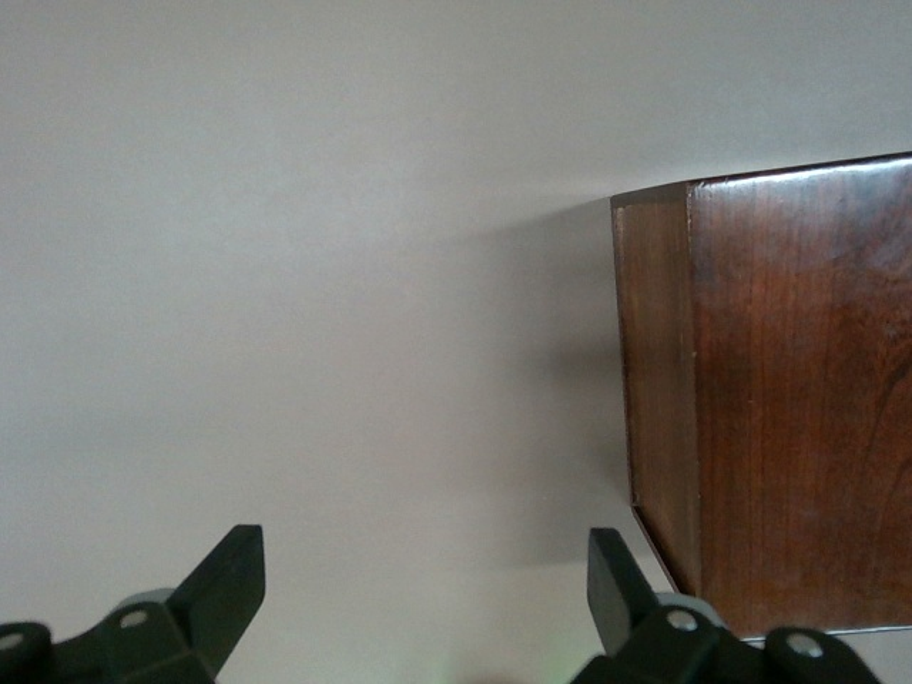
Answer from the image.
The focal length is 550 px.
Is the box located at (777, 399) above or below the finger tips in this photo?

Above.

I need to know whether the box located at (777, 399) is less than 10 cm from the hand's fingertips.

Nope.

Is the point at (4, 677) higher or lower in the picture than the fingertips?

Lower.

